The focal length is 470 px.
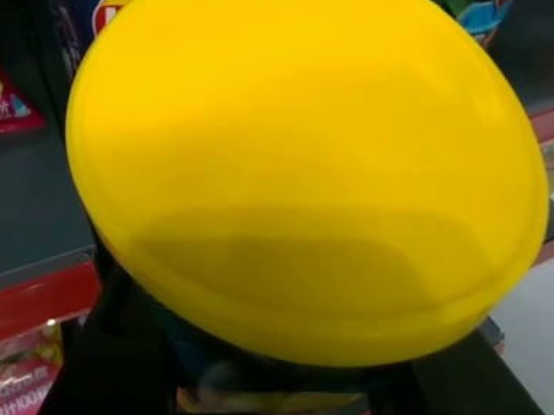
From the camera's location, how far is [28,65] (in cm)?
46.5

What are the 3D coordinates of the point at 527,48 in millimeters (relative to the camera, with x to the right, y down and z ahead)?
(281, -181, 575)

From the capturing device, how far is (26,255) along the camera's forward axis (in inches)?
12.59

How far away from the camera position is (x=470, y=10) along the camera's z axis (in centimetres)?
44.3

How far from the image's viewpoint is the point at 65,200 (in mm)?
359

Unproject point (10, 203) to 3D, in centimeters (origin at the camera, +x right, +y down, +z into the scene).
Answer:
(-21.0, -0.4, 35.3)

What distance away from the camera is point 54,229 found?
0.338 meters

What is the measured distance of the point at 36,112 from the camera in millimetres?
415

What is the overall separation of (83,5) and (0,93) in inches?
8.47

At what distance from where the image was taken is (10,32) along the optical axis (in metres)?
0.477

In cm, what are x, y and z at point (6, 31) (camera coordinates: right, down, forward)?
(-28.8, -18.8, 47.6)

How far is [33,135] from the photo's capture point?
409 mm

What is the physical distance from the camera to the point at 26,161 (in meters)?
0.387

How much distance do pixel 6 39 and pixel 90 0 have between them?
0.322 meters
